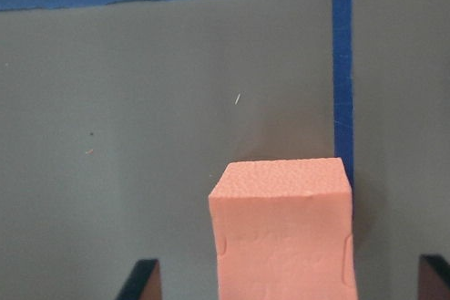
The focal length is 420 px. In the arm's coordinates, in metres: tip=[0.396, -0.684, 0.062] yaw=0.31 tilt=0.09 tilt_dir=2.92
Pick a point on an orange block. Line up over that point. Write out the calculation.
Orange block: at (282, 212)
Spot straight below the gripper: (286, 259)
Offset right in the picture ~ -0.001 m
Offset up in the picture ~ 0.019 m
Picture right, in the arm's axes = (cos(yaw), sin(yaw)) = (cos(0.31), sin(0.31)) = (0.952, 0.305)
Picture up, in the arm's axes = (-sin(yaw), cos(yaw)) = (-0.305, 0.952)
Move = offset right * picture right + offset up * picture up = -0.001 * (0.952, 0.305) + 0.019 * (-0.305, 0.952) = (-0.007, 0.018) m
Target = tip + move = (0.396, -0.684) + (-0.007, 0.018) = (0.389, -0.666) m
Length of the move = sqrt((-0.007)**2 + 0.018**2) = 0.019 m
Already lined up (within 0.02 m)? 0.019 < 0.02, so yes
